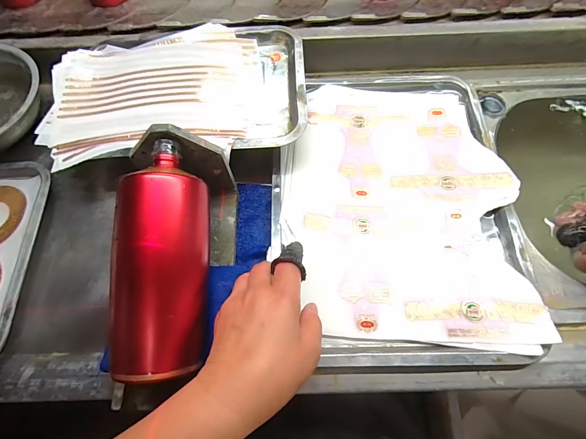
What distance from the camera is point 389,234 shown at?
0.38m

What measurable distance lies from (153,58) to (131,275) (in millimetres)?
337

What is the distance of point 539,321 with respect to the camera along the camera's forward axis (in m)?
0.33

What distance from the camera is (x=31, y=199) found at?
0.41m

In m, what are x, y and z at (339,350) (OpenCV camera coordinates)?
(0.048, 0.135, 0.335)

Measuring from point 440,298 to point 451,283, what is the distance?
0.02 metres

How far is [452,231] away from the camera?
0.38 metres

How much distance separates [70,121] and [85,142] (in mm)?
40

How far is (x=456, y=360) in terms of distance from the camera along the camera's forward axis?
0.32m

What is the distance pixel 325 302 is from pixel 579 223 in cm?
32.7

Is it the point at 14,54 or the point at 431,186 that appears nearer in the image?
the point at 431,186

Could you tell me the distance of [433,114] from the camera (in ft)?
1.48

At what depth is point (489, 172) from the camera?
40.1cm

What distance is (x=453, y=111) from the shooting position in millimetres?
450

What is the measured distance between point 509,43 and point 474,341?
0.47 m

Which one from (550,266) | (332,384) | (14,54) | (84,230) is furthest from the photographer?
(14,54)

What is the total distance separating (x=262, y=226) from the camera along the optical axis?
1.308 ft

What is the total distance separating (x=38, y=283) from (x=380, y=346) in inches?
15.54

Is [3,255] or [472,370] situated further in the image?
[3,255]

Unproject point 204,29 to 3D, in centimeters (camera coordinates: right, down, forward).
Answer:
(-12.5, -27.0, 46.2)

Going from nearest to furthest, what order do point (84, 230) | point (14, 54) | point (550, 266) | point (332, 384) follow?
point (332, 384) → point (550, 266) → point (84, 230) → point (14, 54)

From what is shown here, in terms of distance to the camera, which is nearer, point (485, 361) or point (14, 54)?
point (485, 361)

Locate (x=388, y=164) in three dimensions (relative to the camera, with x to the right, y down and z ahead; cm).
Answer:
(12.3, -7.1, 41.9)
